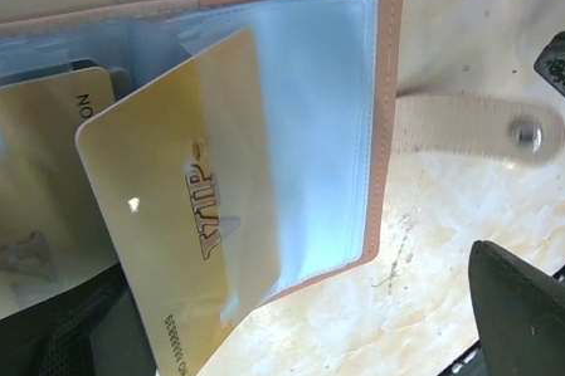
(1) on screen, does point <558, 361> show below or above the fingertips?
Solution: Below
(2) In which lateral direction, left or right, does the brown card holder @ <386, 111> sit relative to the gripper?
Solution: Right
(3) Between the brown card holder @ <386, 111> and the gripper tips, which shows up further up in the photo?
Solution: The brown card holder @ <386, 111>
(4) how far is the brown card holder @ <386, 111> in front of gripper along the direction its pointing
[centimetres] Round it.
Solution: 5 cm
